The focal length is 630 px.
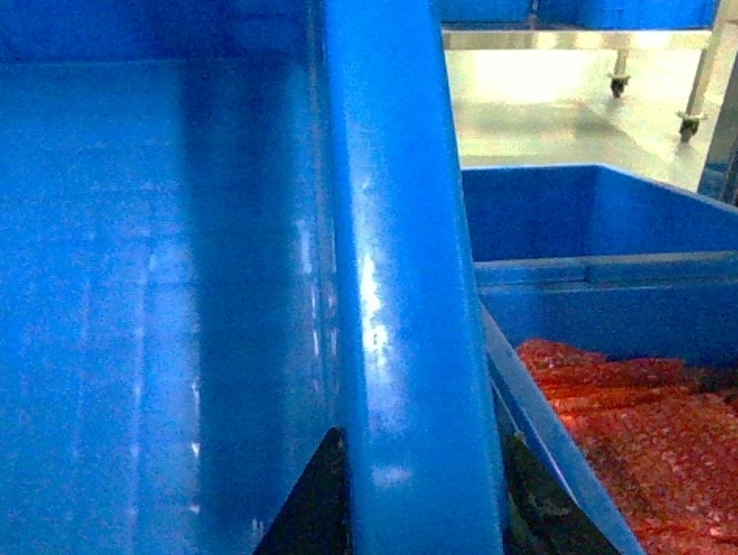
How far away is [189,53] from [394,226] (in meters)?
0.225

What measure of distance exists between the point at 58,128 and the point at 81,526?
0.510 feet

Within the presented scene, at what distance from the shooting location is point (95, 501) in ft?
0.688

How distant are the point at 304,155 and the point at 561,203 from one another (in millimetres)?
792

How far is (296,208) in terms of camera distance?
24.0cm

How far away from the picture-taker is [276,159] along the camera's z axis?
0.245 metres

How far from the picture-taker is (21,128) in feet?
0.830

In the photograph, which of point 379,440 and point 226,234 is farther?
point 226,234

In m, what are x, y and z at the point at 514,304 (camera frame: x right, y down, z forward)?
(0.113, 0.021, 0.489)

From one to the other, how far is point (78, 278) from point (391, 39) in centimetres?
19.0

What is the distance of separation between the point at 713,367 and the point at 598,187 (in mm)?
484

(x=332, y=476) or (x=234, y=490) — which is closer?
(x=332, y=476)

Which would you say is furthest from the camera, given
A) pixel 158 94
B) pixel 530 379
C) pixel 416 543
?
pixel 530 379

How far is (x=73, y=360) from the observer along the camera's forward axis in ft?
0.744

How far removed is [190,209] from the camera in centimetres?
24.6

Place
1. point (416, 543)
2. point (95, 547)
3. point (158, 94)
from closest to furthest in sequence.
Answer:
point (416, 543), point (95, 547), point (158, 94)

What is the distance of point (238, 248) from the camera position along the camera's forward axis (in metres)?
0.240

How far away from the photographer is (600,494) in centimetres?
25.8

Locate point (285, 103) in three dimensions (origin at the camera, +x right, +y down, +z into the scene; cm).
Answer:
(-3.3, -6.8, 24.9)

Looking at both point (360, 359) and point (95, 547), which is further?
point (95, 547)

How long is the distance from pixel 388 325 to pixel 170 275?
0.596 feet

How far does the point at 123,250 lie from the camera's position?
0.242m

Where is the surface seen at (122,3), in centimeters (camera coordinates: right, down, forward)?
(-9.5, -10.6, 24.2)
